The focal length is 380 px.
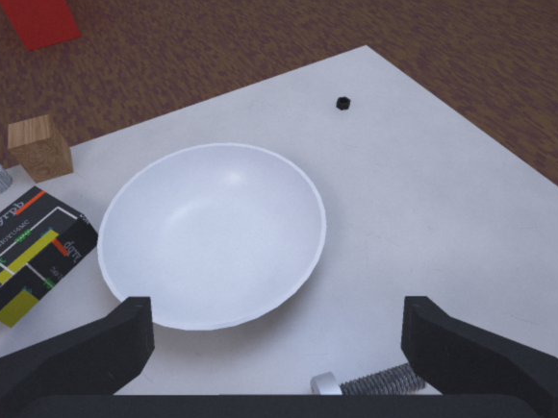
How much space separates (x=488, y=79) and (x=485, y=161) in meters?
1.322

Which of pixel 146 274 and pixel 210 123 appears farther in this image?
pixel 210 123

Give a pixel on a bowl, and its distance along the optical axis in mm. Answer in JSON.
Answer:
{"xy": [213, 235], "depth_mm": 290}

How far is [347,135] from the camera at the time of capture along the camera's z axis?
0.361 m

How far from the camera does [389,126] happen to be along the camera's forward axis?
36.8cm

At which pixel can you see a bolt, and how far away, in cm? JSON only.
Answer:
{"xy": [371, 383], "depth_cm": 20.7}

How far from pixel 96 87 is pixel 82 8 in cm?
70.9

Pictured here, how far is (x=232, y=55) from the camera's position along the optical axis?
156.8 cm

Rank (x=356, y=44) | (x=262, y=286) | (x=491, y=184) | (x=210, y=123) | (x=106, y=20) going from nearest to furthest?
(x=262, y=286) < (x=491, y=184) < (x=210, y=123) < (x=356, y=44) < (x=106, y=20)

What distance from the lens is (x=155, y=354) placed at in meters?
0.240

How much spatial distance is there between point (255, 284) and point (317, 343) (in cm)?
5.7

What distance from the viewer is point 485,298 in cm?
25.8

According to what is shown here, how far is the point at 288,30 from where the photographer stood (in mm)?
1682

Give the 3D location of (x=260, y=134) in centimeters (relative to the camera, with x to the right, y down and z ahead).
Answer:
(-1.8, -7.2, 36.6)

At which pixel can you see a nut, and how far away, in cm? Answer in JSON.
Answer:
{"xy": [342, 103], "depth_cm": 39.1}

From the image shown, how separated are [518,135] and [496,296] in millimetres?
1201

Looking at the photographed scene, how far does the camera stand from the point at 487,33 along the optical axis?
5.346 ft

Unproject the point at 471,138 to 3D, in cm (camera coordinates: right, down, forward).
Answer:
(18.0, -6.6, 35.5)

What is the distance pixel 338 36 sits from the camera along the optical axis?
1642mm

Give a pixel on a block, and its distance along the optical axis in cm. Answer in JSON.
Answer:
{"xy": [39, 148], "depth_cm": 31.0}

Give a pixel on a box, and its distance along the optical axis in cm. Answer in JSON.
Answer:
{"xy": [26, 254], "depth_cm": 24.7}

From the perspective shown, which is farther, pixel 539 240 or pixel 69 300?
pixel 539 240
